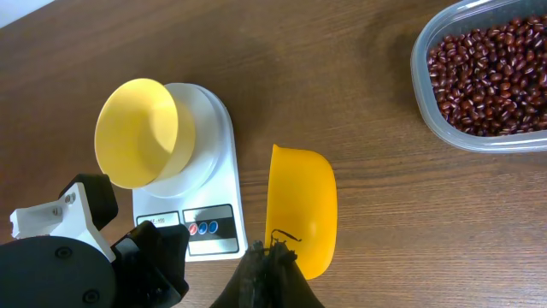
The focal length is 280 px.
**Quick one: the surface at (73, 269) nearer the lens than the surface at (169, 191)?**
yes

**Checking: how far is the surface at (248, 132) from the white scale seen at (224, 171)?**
58 mm

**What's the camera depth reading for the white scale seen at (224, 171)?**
320 mm

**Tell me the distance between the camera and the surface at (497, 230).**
243 mm

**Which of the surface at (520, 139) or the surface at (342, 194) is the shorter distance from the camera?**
the surface at (520, 139)

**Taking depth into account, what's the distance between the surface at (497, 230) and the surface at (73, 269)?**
315 mm

